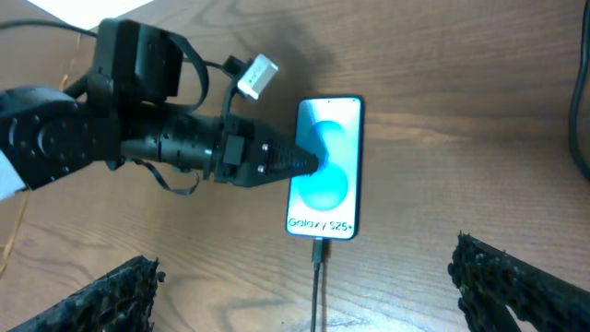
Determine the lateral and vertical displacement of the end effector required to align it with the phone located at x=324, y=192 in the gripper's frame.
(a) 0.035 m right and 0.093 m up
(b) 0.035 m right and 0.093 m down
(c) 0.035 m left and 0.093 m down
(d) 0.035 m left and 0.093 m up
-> (b)
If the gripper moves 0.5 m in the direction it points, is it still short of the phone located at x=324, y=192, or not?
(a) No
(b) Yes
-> (a)
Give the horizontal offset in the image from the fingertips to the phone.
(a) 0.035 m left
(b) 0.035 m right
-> (b)
